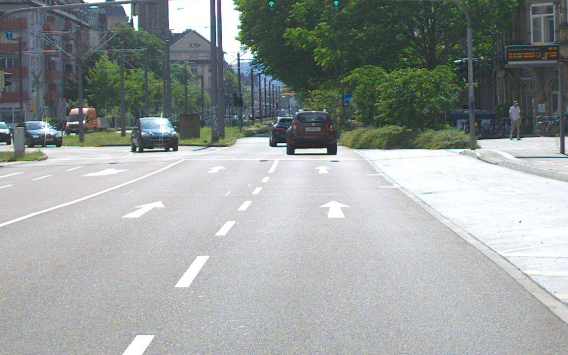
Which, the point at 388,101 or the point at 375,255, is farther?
the point at 388,101

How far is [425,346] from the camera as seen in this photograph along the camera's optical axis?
10789 mm

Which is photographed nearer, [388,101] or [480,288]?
[480,288]

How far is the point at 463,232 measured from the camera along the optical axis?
20.8 m

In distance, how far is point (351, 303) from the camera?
1317 centimetres

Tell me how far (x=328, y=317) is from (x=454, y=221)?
11.0 metres

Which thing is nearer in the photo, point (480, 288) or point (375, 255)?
point (480, 288)

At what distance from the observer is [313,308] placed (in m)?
12.9

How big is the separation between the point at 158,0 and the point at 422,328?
47582 mm

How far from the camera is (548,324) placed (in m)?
11.8

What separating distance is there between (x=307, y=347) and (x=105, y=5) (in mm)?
48716

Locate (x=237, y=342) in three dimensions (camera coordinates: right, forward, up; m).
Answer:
(-0.30, 10.98, -1.07)

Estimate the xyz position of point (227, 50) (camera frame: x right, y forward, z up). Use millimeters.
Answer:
(-2718, 80030, 6028)

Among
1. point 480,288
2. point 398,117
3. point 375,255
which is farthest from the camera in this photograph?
point 398,117

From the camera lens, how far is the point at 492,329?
11.6 metres

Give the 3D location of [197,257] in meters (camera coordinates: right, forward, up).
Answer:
(-0.88, 17.04, -0.81)

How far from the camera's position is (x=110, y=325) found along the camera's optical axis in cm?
1179

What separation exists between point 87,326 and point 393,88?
65323 millimetres

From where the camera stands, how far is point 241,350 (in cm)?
1060

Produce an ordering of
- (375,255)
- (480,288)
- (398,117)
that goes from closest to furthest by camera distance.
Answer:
(480,288)
(375,255)
(398,117)

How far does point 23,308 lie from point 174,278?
230cm

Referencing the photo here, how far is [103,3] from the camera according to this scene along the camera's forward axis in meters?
58.4

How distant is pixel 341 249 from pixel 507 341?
699 cm
